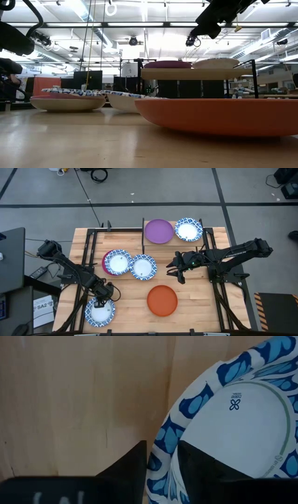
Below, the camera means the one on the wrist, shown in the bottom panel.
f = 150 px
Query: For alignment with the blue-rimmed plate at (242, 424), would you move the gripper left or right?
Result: right
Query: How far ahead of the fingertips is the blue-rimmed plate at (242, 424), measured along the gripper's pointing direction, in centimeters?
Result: 4.7
